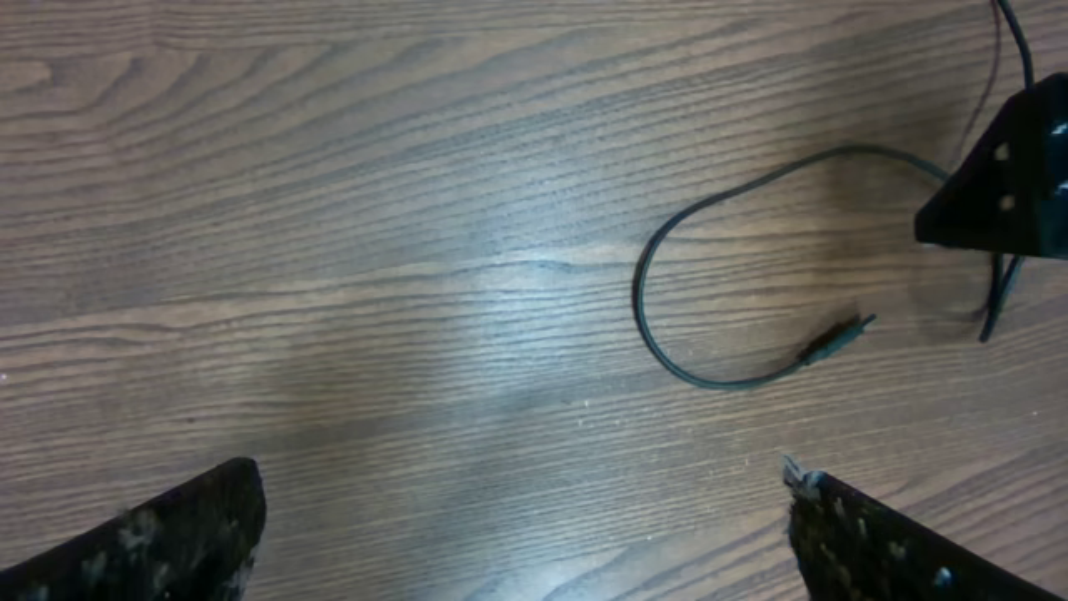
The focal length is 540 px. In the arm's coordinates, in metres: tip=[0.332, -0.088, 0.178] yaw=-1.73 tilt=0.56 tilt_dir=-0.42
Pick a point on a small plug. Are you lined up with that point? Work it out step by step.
Small plug: pixel (846, 331)
Spot straight below the gripper: (473, 395)
Gap right in the image ≈ 0.216 m
Gap up in the image ≈ 0.037 m
Image right, in the arm's axes = (cos(yaw), sin(yaw)) = (cos(-1.73), sin(-1.73)) = (-0.159, -0.987)
Image up, in the arm's axes = (-sin(yaw), cos(yaw)) = (0.987, -0.159)
Move = gap right · image right + gap up · image up = 0.216 · (-0.159, -0.987) + 0.037 · (0.987, -0.159) = (0.002, -0.219) m
New position = tip + move = (0.332, -0.088) + (0.002, -0.219) = (0.334, -0.307) m
Length of the move = √(0.002² + (-0.219)²) = 0.219 m
Lined up (within 0.02 m)? 0.219 ≥ 0.02, so no
